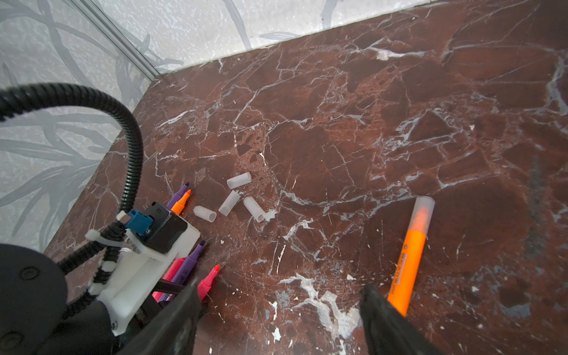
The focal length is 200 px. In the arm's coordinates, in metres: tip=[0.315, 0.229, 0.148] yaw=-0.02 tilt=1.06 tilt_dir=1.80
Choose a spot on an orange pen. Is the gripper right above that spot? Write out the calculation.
Orange pen: pixel (410, 255)
Going straight down, the gripper lands at: (329, 300)
Offset right in the picture ≈ 0.081 m
Offset up in the picture ≈ 0.033 m
Picture right, in the arm's axes = (cos(yaw), sin(yaw)) = (cos(-0.02), sin(-0.02)) = (1.000, -0.020)
Picture up, in the arm's axes = (-sin(yaw), cos(yaw)) = (0.020, 1.000)
Move = offset right × picture right + offset up × picture up = 0.081 × (1.000, -0.020) + 0.033 × (0.020, 1.000) = (0.082, 0.031) m
New position = tip + move = (0.315, 0.229) + (0.082, 0.031) = (0.397, 0.260) m
Length of the move = √(0.082² + 0.031²) = 0.088 m
Lined up (within 0.02 m)? 0.088 ≥ 0.02, so no
